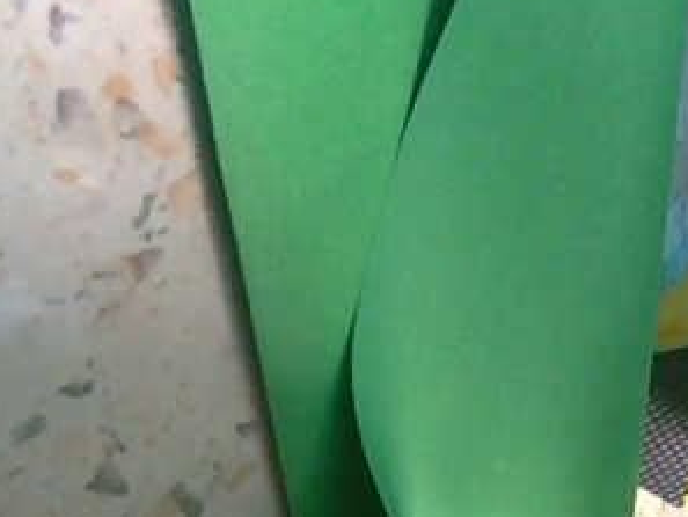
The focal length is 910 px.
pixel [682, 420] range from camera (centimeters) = 12.7
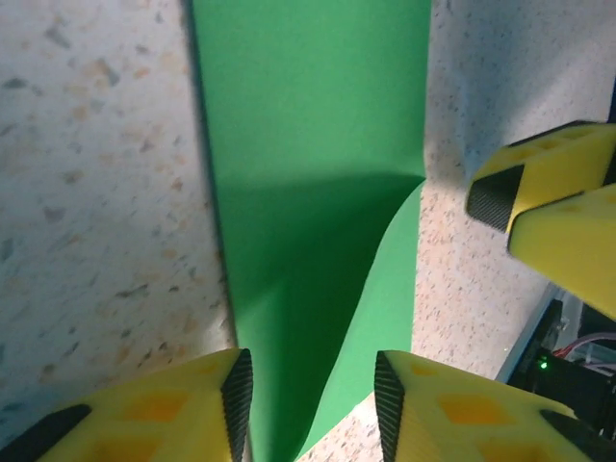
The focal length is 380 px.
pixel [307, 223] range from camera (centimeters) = 11.3
